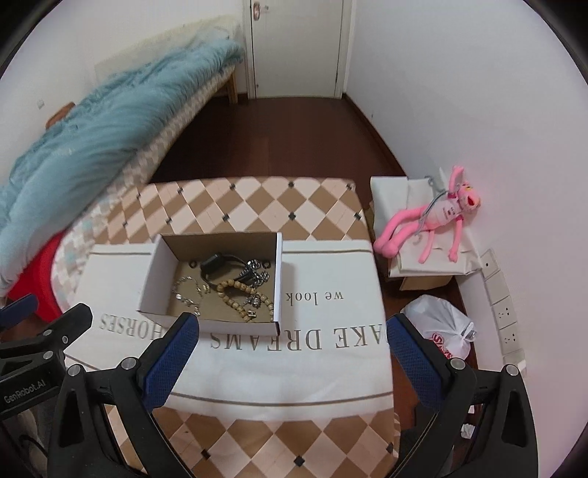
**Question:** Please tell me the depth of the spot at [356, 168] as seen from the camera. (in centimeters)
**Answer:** I'd estimate 121.7 cm.

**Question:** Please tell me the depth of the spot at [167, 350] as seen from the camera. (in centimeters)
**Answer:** I'd estimate 7.4 cm.

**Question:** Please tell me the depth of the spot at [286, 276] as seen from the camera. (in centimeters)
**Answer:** I'd estimate 33.6 cm.

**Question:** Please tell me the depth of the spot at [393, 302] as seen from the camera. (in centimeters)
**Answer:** I'd estimate 76.3 cm.

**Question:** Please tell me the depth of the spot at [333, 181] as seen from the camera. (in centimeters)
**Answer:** I'd estimate 45.5 cm.

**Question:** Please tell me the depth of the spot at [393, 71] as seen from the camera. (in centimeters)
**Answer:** I'd estimate 90.7 cm.

